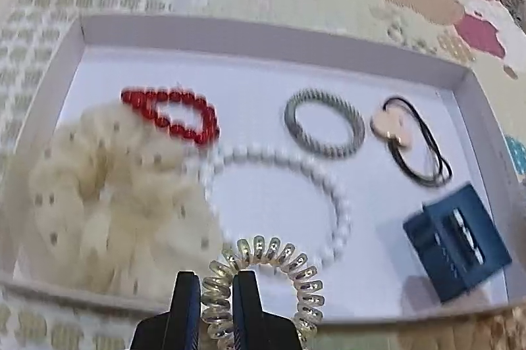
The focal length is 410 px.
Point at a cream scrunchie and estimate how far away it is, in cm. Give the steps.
Position in the image: (120, 217)
Endpoints: (29, 187), (212, 212)
Size in pixels = √((212 - 29)² + (212 - 187)²) = 185 px
Real size ≈ 9.9 cm
Depth = focal length · real size / size in pixels = 410 · 9.9 / 185 = 21.9 cm
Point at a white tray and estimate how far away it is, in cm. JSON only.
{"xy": [241, 66], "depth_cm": 30.8}
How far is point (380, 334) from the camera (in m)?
0.213
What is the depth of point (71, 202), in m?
0.202
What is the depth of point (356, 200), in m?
0.255
